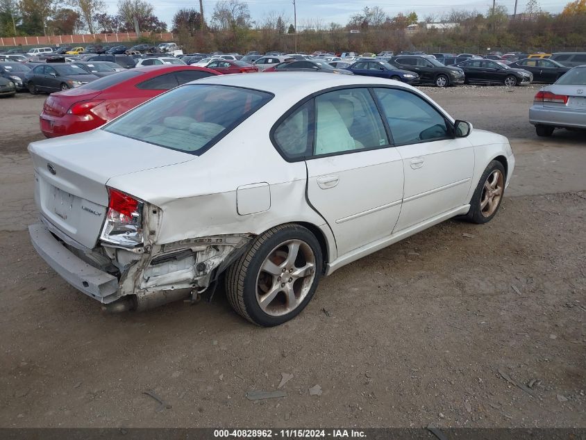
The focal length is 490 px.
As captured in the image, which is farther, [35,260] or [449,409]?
[35,260]

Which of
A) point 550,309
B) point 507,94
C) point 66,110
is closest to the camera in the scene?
point 550,309

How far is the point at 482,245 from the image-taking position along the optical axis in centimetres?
476

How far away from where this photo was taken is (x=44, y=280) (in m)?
3.94

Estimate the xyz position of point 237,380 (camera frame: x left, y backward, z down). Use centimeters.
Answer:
(33, -283, 94)

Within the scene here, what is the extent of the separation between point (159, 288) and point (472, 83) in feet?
83.3

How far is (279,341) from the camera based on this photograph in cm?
320

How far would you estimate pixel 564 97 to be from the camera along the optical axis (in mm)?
9160

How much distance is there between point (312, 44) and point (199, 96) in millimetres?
62715

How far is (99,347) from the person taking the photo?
312 centimetres

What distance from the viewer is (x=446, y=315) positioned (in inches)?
138

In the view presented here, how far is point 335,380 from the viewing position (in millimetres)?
2836

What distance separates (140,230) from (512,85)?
25.0 metres

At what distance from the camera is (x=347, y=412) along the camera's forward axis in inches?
102

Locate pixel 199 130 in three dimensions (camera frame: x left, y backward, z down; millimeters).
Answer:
(627, -3258, -601)

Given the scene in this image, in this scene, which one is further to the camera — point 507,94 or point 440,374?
point 507,94

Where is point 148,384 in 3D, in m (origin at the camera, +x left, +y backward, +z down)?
(0.83, -2.79, 0.95)

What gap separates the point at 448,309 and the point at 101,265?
2423mm

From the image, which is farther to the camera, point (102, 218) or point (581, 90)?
point (581, 90)

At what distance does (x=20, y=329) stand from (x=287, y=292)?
183 centimetres

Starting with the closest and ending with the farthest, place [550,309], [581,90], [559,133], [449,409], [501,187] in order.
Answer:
1. [449,409]
2. [550,309]
3. [501,187]
4. [581,90]
5. [559,133]

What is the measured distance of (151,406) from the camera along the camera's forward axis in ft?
8.61

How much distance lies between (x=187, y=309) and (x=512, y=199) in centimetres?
459
